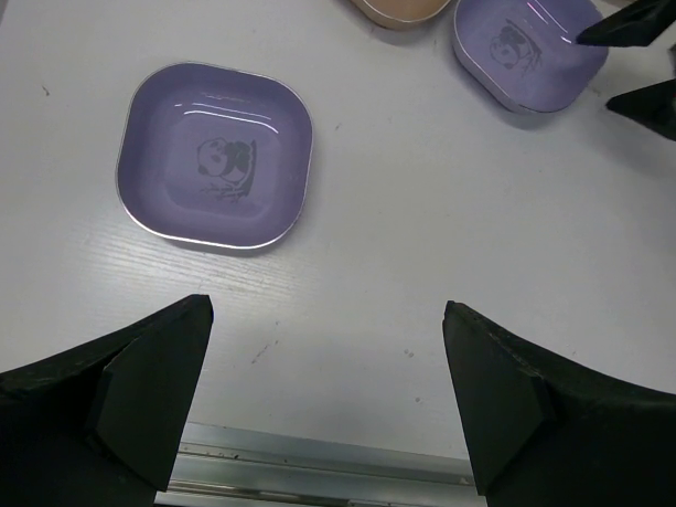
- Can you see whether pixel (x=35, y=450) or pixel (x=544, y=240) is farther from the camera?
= pixel (x=544, y=240)
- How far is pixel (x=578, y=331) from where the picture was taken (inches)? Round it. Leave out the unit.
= 16
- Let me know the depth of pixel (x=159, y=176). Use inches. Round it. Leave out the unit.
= 14
